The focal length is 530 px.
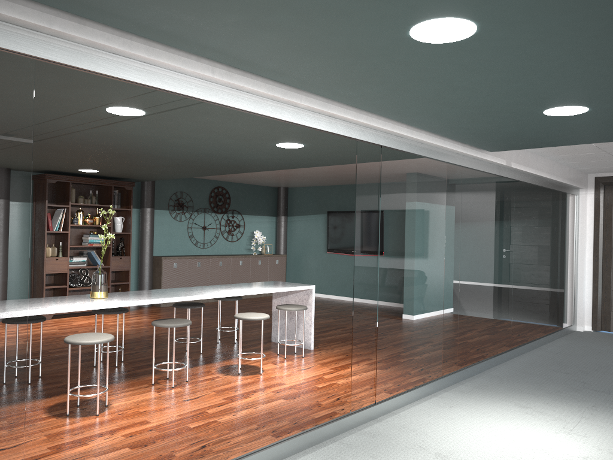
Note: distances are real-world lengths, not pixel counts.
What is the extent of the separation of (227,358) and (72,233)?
395 cm

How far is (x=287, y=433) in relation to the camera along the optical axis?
10.9 feet

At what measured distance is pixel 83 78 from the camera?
2.75 meters

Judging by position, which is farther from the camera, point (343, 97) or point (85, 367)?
point (85, 367)

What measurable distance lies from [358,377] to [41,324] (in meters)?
2.73

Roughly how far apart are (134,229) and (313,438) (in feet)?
21.1

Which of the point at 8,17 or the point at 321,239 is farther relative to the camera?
the point at 321,239

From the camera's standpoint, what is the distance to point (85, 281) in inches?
317

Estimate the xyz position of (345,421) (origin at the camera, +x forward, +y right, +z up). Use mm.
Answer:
(3381, 250, -1222)

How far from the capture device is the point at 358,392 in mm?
3528

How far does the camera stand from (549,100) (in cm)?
297

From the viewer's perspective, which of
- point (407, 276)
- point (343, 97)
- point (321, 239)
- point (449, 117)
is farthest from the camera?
point (321, 239)

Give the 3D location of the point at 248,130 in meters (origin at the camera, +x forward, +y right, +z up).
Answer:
(4.04, -0.44, 0.76)

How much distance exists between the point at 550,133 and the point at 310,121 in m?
1.93

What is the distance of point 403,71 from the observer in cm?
251

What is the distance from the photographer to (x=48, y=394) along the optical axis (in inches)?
157

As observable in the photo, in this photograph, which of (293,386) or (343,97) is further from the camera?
(293,386)

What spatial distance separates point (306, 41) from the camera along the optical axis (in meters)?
2.15

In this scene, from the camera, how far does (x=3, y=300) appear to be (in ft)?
6.20

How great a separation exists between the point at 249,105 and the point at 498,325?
3.76 meters

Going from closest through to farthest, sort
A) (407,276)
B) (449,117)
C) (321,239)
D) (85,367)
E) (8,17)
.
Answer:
1. (8,17)
2. (449,117)
3. (407,276)
4. (85,367)
5. (321,239)

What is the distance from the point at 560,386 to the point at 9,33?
15.3ft

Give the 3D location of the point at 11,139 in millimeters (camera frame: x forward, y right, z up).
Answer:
(1901, -1058, 323)
